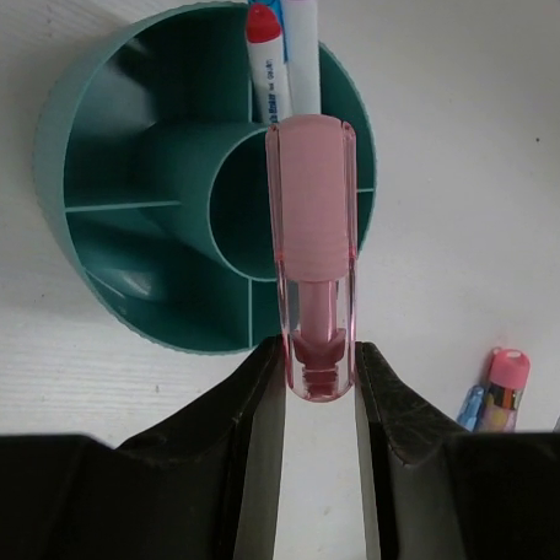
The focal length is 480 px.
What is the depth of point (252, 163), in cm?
22.7
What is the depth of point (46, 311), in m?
0.259
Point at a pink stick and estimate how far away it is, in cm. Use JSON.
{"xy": [310, 241], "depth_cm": 13.9}
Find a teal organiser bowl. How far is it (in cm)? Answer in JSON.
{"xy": [80, 179], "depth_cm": 23.5}
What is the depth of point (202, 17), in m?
0.192
